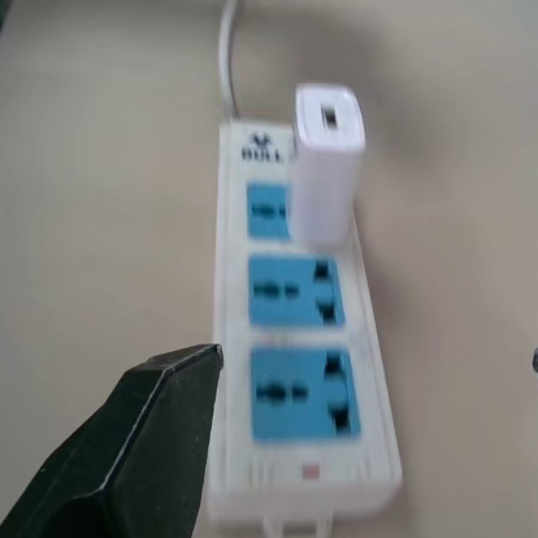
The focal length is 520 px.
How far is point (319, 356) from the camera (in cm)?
18.4
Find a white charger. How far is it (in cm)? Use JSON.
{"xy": [325, 161], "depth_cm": 17.9}
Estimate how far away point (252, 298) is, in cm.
19.2
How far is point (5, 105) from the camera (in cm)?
27.9
